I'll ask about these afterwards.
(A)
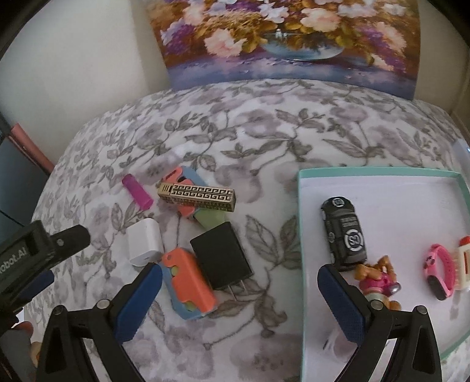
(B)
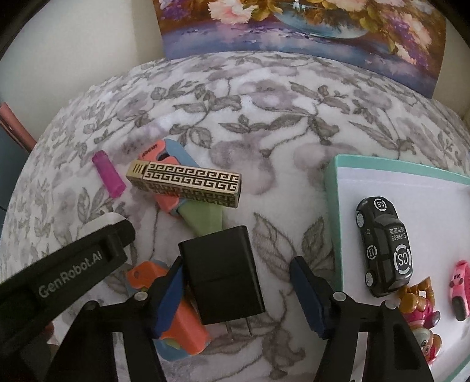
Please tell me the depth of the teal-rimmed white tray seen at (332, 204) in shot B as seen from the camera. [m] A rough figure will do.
Roughly 0.12 m.

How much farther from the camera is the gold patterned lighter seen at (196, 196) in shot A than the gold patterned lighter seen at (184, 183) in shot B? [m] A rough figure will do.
0.07 m.

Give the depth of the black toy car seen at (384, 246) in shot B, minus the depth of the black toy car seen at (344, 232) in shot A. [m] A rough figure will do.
-0.05 m.

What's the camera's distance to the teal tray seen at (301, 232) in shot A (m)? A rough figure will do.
Roughly 0.15 m.

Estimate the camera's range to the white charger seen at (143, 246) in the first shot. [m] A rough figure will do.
Roughly 0.18 m.

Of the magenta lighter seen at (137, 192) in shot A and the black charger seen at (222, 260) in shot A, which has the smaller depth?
The black charger.

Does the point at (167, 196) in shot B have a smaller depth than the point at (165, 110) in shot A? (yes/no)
Yes.

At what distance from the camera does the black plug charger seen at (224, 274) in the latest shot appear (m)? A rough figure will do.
Roughly 0.09 m.

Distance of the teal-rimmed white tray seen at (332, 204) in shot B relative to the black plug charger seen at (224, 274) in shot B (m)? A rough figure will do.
Roughly 0.08 m.

